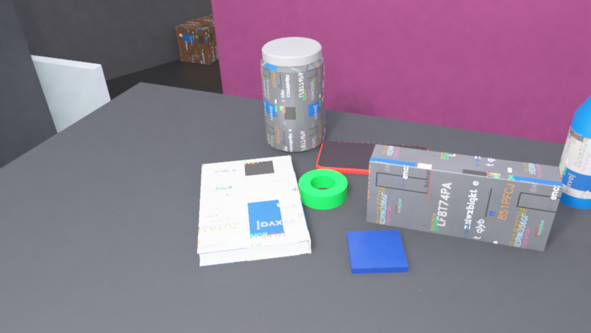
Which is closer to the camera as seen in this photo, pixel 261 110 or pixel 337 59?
pixel 261 110

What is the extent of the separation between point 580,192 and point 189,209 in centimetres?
47.0

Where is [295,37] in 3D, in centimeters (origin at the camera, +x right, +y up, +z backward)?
(0.0, 18.3, -70.3)

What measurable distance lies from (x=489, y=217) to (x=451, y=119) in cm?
60.3

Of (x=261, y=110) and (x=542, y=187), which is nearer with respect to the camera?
(x=542, y=187)

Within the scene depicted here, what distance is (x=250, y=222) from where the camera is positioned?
561mm

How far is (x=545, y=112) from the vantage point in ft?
3.303

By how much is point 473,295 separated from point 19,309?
45.1cm

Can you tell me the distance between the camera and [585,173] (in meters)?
0.564

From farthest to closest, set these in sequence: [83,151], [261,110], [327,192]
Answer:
[261,110]
[83,151]
[327,192]

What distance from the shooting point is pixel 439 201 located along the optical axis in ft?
1.761

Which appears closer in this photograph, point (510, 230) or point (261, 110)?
point (510, 230)

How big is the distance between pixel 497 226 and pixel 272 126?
1.086 feet

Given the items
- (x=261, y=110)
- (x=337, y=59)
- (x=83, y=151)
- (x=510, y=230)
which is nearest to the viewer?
(x=510, y=230)

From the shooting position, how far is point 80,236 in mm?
582

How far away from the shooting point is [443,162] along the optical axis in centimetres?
52.9

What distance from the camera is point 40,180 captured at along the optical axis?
687mm

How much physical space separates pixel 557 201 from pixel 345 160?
275mm

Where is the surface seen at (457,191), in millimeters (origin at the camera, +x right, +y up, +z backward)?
(172, -27, -524)

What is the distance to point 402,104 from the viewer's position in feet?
3.674

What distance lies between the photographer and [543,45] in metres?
0.944

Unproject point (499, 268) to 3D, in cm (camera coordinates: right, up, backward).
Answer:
(21.2, -10.6, -51.3)

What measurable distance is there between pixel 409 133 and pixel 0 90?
173.4 centimetres
